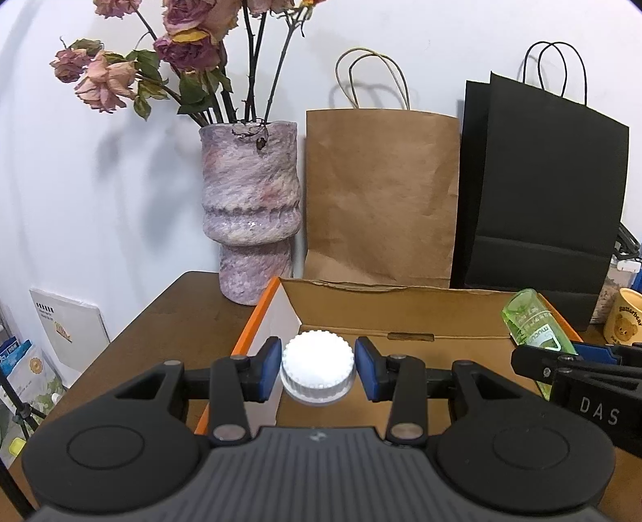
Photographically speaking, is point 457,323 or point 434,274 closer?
point 457,323

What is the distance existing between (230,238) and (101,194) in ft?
1.300

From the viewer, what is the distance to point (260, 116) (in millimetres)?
406

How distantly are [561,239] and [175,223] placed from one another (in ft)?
2.000

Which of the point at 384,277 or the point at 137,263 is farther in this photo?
the point at 137,263

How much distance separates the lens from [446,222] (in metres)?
0.365

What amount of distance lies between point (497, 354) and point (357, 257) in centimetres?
22.3

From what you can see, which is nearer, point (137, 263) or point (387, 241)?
point (387, 241)

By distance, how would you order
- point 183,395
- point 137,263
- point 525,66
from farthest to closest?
point 137,263 → point 525,66 → point 183,395

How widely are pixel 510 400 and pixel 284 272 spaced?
0.367 meters

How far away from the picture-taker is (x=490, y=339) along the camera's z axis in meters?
0.336

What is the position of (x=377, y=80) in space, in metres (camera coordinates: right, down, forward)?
(0.079, -0.254, 0.368)

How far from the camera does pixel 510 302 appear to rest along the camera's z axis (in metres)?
0.175

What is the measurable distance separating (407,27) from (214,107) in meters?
0.294

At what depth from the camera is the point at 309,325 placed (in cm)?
35.6

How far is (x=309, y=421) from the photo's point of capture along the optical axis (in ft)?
0.771

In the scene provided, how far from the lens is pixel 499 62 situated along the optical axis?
320 mm

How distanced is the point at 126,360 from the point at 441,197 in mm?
430

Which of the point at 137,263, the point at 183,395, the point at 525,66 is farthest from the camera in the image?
the point at 137,263

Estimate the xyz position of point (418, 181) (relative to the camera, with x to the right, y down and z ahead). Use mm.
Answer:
(121, -100, 355)

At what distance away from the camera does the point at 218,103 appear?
0.310 metres

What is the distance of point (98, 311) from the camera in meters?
0.632

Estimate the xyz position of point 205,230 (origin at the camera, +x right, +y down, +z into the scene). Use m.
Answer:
(-0.148, -0.040, 0.367)
